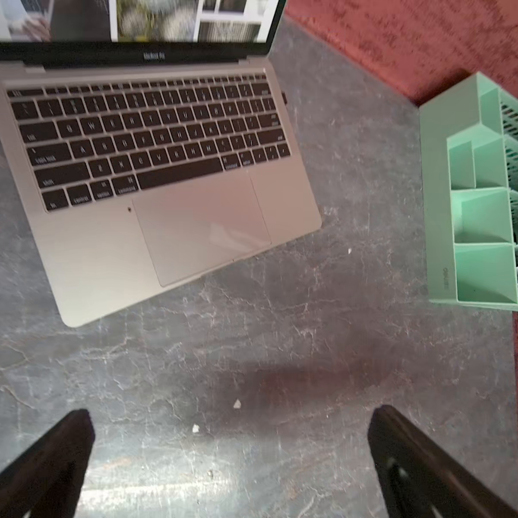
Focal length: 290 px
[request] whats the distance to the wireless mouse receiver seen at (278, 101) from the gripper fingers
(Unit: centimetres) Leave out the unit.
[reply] 36.7
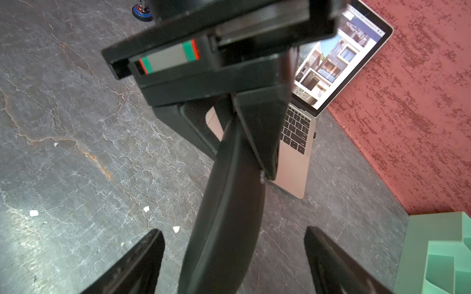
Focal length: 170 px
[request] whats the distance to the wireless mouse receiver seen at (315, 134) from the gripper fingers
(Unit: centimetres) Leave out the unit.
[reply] 38.0
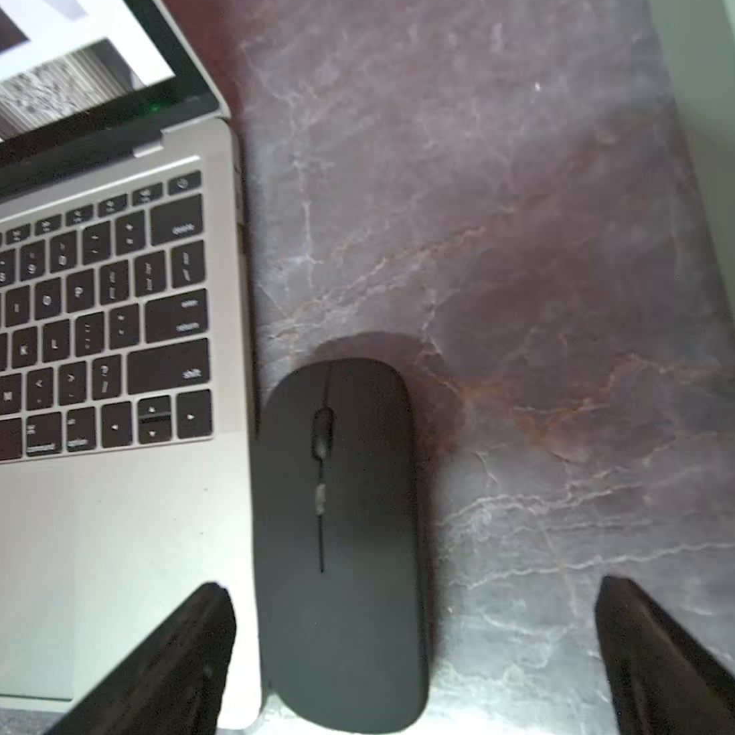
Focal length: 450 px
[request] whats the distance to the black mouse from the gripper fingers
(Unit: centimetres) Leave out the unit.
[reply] 6.1
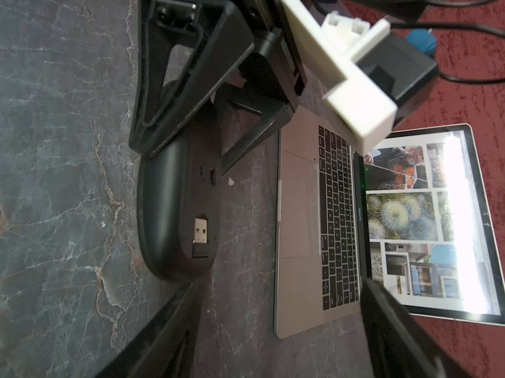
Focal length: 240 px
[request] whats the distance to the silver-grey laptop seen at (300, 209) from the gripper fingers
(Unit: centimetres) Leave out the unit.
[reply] 26.6
